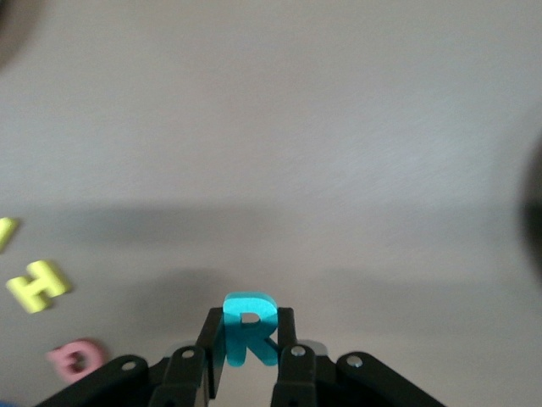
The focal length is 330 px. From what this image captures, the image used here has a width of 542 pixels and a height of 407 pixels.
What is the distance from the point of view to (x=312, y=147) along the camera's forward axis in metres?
0.252

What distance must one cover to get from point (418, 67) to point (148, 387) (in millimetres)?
268

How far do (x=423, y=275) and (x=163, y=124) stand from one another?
0.235m

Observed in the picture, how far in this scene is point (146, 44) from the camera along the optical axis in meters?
0.251

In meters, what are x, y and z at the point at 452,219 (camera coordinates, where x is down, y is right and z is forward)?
(0.011, 0.140, 0.254)

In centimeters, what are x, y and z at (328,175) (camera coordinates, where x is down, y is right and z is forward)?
(-2.2, 4.3, 25.3)

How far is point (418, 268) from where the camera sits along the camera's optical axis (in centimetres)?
25.5

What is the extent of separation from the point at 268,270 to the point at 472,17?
9.87 inches

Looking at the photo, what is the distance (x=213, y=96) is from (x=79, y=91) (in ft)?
0.344

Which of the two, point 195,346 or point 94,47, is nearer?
point 195,346

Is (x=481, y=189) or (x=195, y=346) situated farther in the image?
(x=481, y=189)

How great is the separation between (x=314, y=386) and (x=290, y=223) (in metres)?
0.166

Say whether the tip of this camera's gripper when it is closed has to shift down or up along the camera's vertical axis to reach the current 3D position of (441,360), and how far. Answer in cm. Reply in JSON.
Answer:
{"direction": "down", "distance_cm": 6.4}

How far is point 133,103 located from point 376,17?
19.9 cm

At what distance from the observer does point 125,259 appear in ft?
0.839

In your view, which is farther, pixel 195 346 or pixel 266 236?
pixel 266 236

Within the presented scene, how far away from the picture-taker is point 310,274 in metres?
0.256

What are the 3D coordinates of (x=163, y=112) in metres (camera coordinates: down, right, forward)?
(-0.071, -0.085, 0.252)

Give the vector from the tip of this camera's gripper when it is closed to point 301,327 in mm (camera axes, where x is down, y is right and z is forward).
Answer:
(37, 34, 93)

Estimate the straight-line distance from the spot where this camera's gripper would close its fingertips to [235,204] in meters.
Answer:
0.110

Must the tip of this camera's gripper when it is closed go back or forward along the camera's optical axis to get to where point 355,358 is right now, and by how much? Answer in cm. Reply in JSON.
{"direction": "back", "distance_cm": 5.4}

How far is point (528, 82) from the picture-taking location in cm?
25.1

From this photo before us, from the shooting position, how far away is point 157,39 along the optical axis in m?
0.251

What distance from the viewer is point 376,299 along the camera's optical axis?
0.256 metres

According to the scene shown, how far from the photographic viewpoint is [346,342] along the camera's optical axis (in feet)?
0.844
